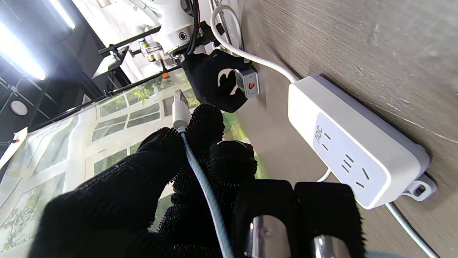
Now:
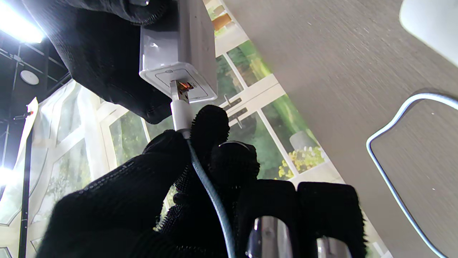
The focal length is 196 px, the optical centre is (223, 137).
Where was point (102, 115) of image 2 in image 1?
[90, 153]
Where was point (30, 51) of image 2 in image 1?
[29, 85]
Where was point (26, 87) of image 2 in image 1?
[12, 116]
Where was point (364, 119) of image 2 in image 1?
[300, 175]
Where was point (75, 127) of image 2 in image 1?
[59, 160]
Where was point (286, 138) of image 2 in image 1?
hidden
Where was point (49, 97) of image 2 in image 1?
[40, 129]
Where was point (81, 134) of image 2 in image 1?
[63, 167]
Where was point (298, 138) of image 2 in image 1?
hidden
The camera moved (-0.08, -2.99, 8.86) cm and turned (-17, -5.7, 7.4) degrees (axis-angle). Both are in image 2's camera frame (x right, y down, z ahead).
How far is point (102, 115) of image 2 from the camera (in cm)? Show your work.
Same point in image 1: (90, 153)
Lens distortion: small
Without the rotation = (90, 153) rotated by (17, 5.7, -7.4) degrees = (115, 110)
Shift in x = 115 − 102 = 13 px
Pixels from centre = 115 − 223 = -108 px
Depth = (focal length × move right − pixels from centre × move ahead) / shift = (196 × (-0.08) − (-108) × 8.86) / 13 = (-15.68 − (-956.88)) / 13 = 941.2 / 13 = 72.4 cm
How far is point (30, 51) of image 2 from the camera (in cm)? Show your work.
Same point in image 1: (29, 85)
Lens distortion: small
Without the rotation = (29, 85) rotated by (17, 5.7, -7.4) degrees = (38, 50)
Shift in x = 38 − 30 = 8 px, too small to triangulate
Depth ≈ 180.4 cm
